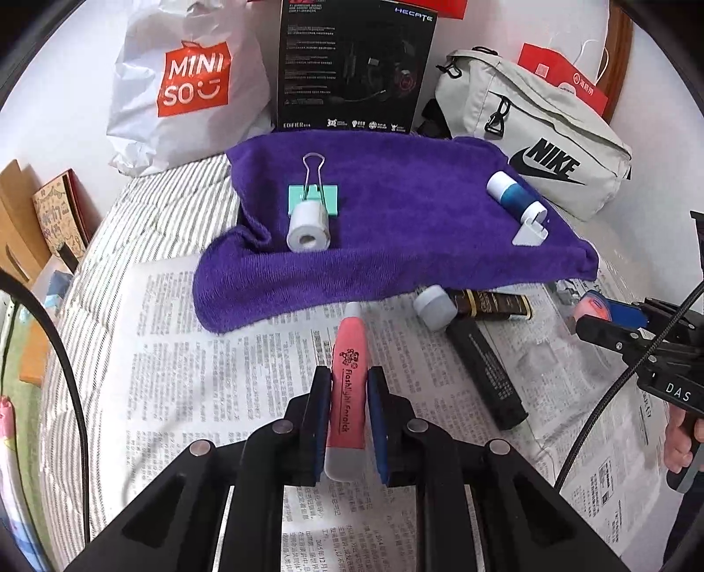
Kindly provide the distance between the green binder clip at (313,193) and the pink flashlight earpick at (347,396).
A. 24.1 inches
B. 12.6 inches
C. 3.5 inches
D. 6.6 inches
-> D.
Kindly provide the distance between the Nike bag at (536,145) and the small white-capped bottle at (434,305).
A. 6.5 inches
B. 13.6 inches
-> B.
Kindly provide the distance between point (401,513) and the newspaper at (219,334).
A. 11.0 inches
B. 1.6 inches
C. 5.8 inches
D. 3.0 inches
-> C.
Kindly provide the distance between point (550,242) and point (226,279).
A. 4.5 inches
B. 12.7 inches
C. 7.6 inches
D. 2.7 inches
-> B.
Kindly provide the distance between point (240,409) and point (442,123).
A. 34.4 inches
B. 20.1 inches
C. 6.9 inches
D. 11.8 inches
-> B.
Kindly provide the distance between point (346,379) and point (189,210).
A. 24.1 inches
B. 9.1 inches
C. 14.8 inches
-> B.
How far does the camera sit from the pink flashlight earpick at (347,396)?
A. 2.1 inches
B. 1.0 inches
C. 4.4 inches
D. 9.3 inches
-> C.
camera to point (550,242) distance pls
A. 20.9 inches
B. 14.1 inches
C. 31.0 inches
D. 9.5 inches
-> D.
